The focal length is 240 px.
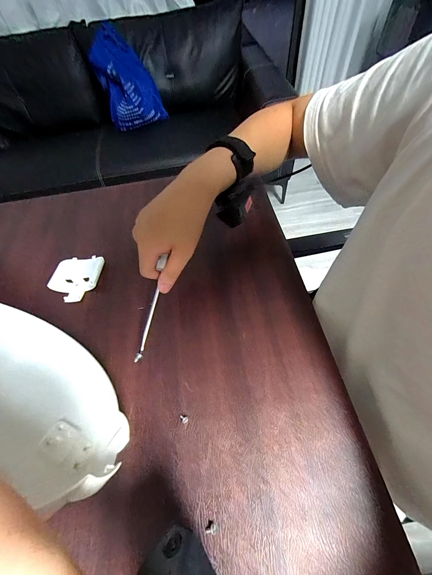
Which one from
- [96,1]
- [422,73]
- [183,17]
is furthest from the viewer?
[183,17]

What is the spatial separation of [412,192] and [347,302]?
132 mm

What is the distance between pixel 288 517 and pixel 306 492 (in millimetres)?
26

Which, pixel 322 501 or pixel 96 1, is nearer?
pixel 322 501

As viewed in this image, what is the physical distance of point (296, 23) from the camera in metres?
1.71

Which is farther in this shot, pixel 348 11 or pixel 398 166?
pixel 348 11

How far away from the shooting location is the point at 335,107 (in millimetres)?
274

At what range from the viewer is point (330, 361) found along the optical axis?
290 millimetres

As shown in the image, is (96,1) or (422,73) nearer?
(422,73)

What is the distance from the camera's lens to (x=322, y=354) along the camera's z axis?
291 millimetres

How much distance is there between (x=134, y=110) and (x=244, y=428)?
1.47 meters

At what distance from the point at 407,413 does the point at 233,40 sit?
1.75 meters

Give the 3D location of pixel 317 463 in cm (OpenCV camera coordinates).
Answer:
(9.9, 17.1, 23.3)

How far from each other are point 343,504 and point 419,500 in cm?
9.9

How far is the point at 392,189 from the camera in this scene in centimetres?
22.3

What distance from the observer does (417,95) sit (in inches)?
7.79

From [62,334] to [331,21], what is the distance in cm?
204.9

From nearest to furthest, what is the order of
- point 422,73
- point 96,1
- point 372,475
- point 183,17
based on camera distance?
point 422,73 → point 372,475 → point 96,1 → point 183,17

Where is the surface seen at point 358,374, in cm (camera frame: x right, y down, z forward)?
(17.4, 10.7, 29.4)

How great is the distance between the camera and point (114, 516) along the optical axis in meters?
0.23

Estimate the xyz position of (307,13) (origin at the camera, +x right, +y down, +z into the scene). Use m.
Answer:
(0.501, -1.497, 1.312)

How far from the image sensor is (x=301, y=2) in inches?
68.88

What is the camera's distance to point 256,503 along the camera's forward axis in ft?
0.73
